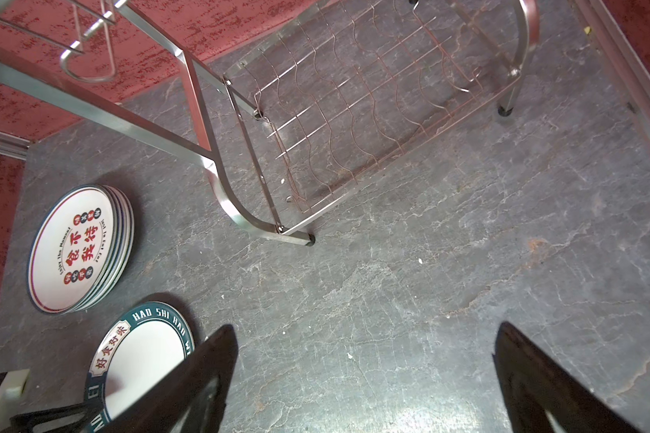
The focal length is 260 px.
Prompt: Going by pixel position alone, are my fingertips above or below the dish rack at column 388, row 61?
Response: below

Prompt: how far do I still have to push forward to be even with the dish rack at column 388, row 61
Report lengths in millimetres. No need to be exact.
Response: ~391 millimetres

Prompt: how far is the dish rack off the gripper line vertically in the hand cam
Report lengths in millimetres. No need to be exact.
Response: 76 millimetres up

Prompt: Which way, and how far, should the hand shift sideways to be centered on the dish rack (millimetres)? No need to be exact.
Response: 38 millimetres right

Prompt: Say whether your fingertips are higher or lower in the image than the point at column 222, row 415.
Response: higher

